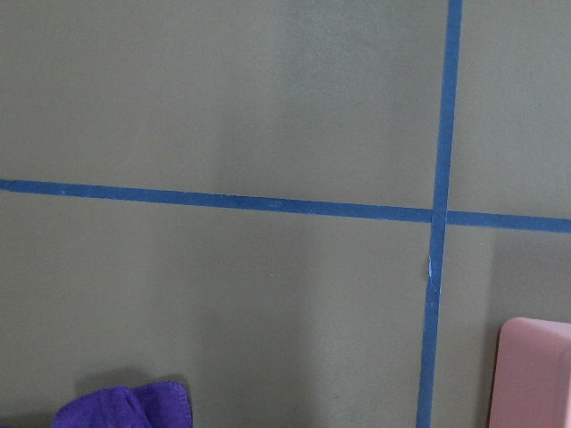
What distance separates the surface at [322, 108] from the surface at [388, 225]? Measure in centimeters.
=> 10 centimeters.
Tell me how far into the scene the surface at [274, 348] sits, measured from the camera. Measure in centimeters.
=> 31 centimeters.
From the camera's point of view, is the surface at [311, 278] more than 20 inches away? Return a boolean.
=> False
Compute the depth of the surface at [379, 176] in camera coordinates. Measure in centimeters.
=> 30 centimeters.
